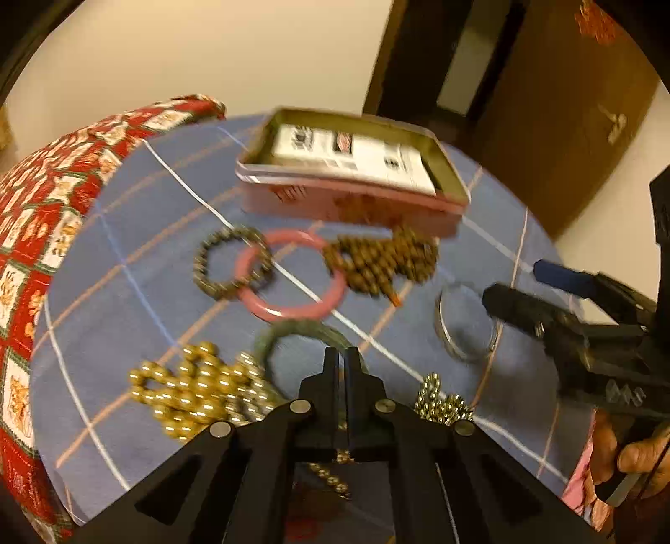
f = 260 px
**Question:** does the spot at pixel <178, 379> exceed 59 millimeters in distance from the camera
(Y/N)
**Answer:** Y

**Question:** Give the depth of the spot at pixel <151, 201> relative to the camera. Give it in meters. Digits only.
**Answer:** 0.188

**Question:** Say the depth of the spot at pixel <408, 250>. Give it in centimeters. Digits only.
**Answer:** 17.9

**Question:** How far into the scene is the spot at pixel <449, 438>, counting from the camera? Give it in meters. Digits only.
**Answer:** 0.064

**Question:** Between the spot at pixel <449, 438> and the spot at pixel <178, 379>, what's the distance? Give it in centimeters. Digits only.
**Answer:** 13.6

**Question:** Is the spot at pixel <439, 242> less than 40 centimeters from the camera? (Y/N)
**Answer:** Y

